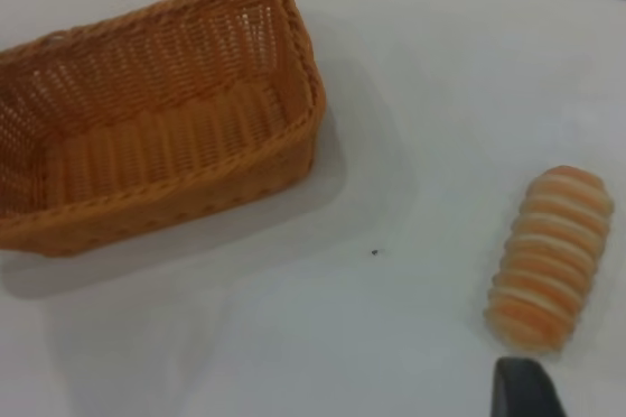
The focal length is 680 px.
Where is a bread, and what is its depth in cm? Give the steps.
Pixel: (549, 260)
Endpoints: (505, 243), (595, 275)
Span in the image = √((595 − 505)² + (275 − 243)²) = 96 px
True span ≈ 6.4 cm
Distance from the camera = focal length × true span / span in the image = 680 × 6.4 / 96 = 45.3 cm
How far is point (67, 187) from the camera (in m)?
0.601
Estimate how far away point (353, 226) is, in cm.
55.5
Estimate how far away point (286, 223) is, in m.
0.568
